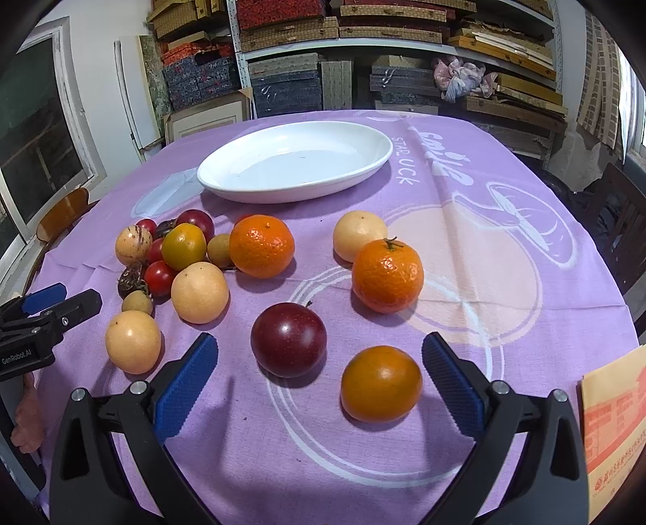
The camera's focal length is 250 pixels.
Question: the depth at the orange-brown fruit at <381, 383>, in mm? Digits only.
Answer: 96

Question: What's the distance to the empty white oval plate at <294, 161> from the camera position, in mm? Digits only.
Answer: 328

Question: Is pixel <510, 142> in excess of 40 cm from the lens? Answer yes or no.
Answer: yes

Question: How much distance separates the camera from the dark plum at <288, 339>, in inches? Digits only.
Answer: 5

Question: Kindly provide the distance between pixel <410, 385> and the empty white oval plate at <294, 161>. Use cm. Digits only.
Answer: 32

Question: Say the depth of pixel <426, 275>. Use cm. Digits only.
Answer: 17

